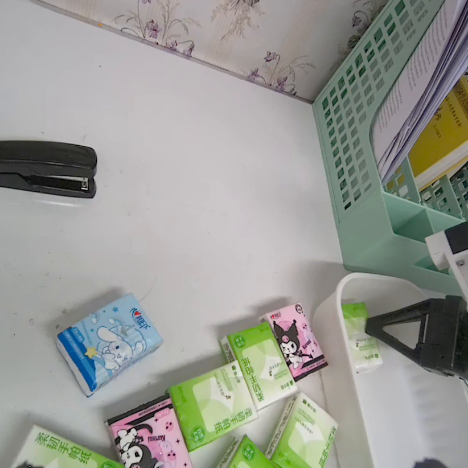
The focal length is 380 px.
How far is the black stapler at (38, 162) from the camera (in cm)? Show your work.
Actual size ≈ 4.6 cm
Opposite edges: (35, 191), (41, 141)
Size in the image = √((41 − 35)² + (191 − 141)²) = 50 px
Distance = focal length × actual size ÷ size in the image = 380 × 4.6 ÷ 50 = 35.0 cm
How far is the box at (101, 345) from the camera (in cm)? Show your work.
Actual size ≈ 7.5 cm
Opposite edges: (70, 366), (147, 317)
Size in the image = √((147 − 70)² + (366 − 317)²) = 91 px
Distance = focal length × actual size ÷ size in the image = 380 × 7.5 ÷ 91 = 31.3 cm
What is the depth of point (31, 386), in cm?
31.1
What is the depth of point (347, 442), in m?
0.390
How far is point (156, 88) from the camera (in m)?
0.534
